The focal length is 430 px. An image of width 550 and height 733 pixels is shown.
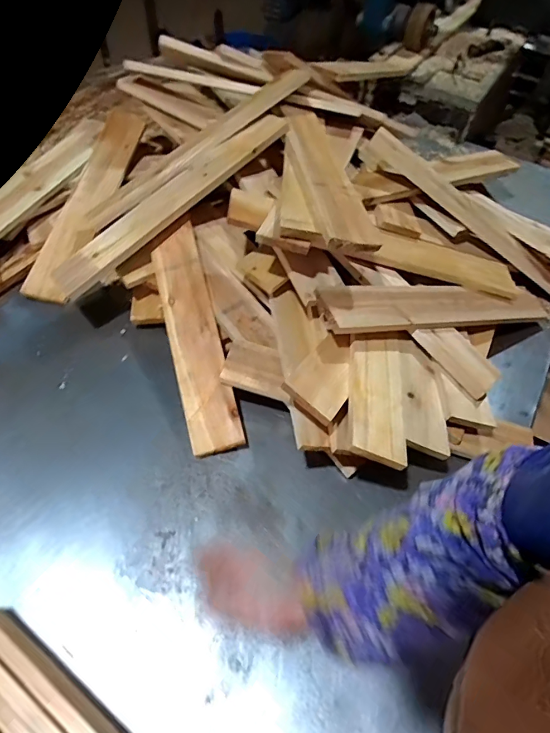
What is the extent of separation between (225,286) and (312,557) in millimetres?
470

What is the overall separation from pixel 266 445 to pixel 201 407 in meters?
0.117

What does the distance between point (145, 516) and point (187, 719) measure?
0.760 ft

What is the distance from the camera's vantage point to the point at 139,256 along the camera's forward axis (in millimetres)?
723

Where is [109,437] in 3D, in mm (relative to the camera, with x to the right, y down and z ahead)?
(-251, 108, 649)

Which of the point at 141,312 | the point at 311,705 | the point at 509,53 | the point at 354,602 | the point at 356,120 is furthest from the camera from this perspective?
the point at 509,53

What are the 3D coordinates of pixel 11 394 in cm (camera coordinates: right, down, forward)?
(-41.5, 4.4, 67.3)

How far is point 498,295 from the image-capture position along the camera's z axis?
0.785m

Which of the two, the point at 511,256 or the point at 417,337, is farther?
the point at 511,256

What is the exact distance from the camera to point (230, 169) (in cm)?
76.0

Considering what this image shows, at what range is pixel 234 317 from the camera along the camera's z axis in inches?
28.44

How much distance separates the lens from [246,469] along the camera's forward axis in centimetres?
64.2

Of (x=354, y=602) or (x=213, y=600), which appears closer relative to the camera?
(x=354, y=602)

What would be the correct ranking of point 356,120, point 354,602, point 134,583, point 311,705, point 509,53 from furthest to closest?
point 509,53
point 356,120
point 134,583
point 311,705
point 354,602

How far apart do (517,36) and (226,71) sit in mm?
1175

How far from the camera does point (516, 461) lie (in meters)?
0.339

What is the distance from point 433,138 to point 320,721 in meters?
1.382

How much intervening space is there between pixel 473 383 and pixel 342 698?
0.454 metres

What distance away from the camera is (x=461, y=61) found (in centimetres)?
129.4

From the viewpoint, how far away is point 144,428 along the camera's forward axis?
662mm

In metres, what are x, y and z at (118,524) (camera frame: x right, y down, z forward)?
(-0.213, 0.214, 0.581)

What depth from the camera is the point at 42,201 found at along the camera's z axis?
2.720 ft

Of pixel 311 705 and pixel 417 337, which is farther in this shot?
pixel 417 337
